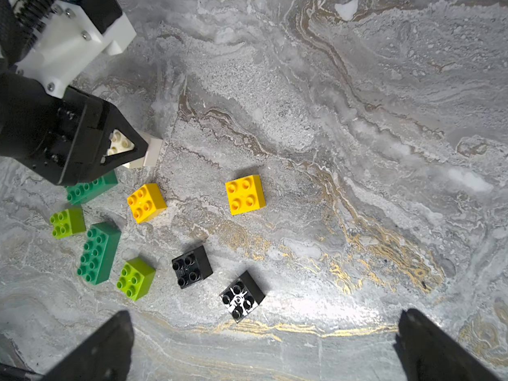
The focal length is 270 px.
The approach-axis offset between the TCP and the dark-green rectangular plastic brick seen at (83, 192) is 23.1 cm.
Lining my fingers up with the dark-green rectangular plastic brick seen at (83, 192) takes a sideways move of 23.7 cm left.
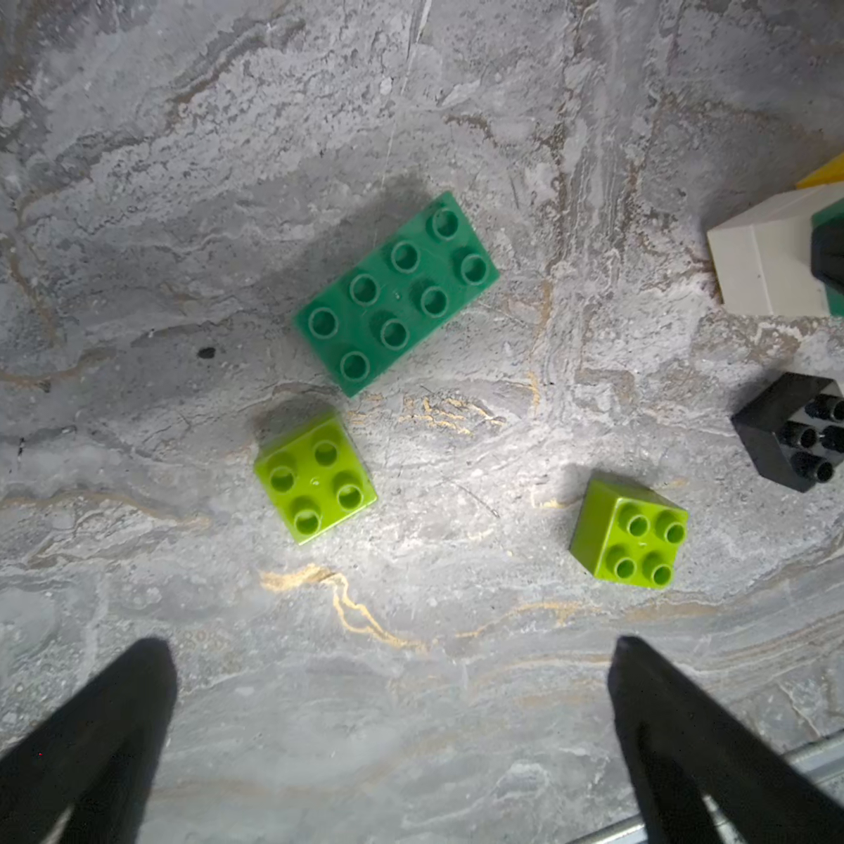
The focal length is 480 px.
The approach-axis offset between the TCP and the lime brick seen at (629, 525) is 7.6 cm.
Lining my fingers up with the lime brick seen at (629, 525) takes a sideways move of 8.7 cm right.
